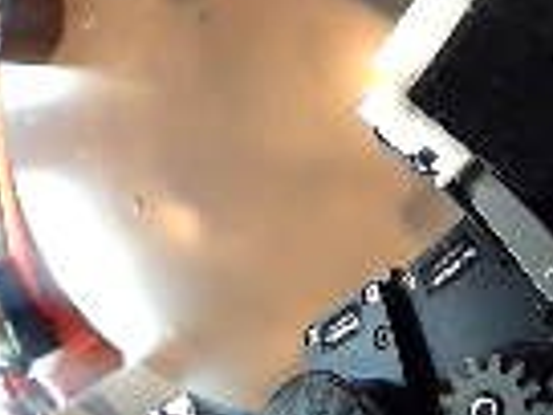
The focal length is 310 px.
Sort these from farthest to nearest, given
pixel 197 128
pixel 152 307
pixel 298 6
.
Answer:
pixel 152 307, pixel 197 128, pixel 298 6

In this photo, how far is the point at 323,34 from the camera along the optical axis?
0.19 metres

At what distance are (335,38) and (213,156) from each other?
0.466ft

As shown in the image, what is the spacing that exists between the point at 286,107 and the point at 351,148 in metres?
0.06

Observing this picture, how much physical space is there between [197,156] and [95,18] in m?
0.23

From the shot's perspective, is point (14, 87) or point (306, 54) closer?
point (306, 54)

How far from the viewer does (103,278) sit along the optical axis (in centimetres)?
40.8

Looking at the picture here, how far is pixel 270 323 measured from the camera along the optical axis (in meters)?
0.29

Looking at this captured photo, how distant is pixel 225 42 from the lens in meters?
0.22

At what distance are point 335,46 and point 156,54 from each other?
0.584ft

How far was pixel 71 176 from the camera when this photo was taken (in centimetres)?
38.4

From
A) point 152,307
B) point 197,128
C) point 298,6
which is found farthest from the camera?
point 152,307

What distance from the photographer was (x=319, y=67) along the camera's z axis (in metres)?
0.20

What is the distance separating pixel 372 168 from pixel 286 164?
6.4 cm

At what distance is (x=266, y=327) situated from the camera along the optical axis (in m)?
0.30

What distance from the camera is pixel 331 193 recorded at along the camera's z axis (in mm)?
226

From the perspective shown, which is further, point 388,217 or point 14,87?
point 14,87

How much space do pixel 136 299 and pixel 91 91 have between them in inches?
10.20

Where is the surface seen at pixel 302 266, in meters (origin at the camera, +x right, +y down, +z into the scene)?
(0.021, 0.048, 0.257)

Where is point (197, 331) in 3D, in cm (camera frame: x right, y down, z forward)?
(-8.5, 14.0, 34.4)

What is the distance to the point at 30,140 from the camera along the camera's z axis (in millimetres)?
432

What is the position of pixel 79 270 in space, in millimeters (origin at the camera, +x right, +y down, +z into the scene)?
(-294, 116, 442)
